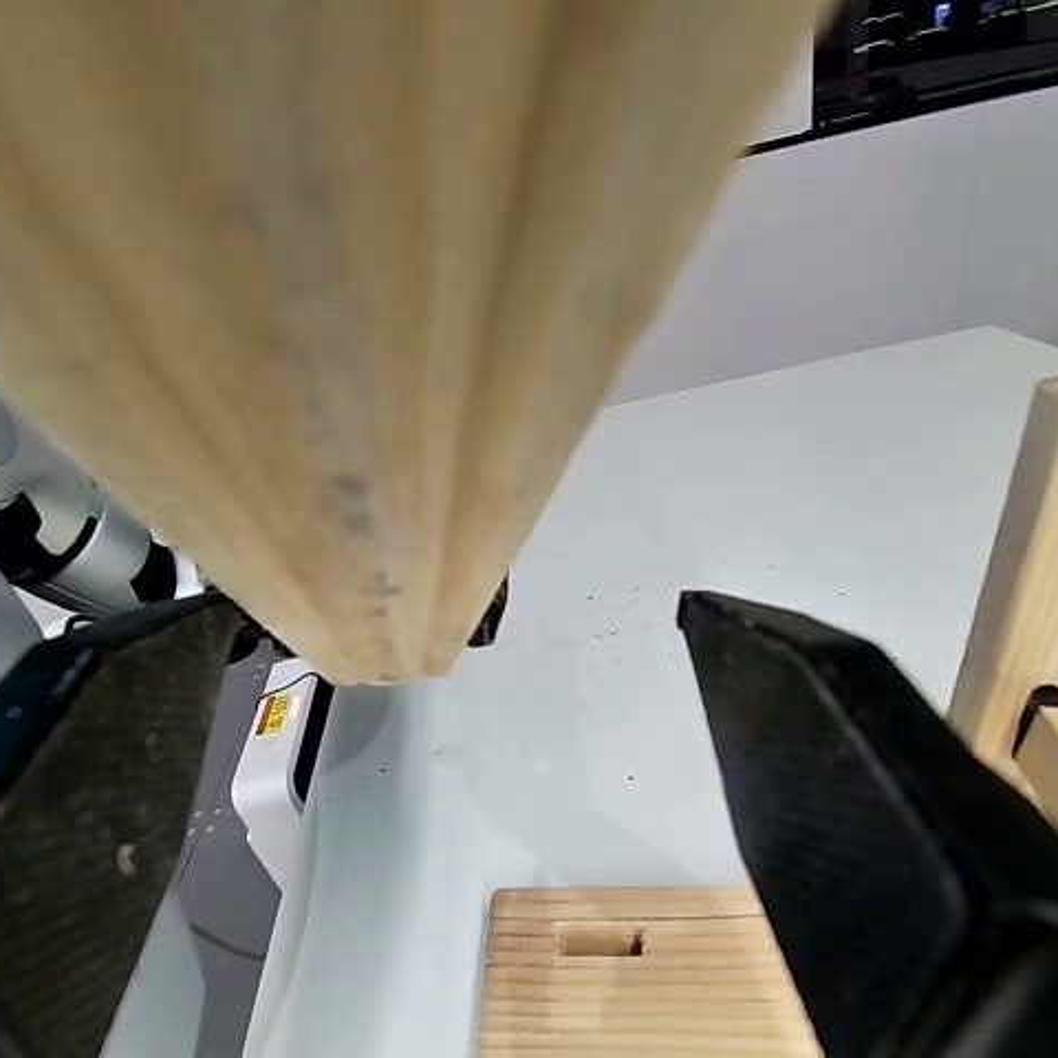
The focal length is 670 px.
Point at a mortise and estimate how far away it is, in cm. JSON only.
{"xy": [583, 942], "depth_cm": 29.5}
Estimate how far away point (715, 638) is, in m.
0.093
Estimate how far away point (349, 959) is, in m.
0.337
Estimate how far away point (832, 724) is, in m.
0.066
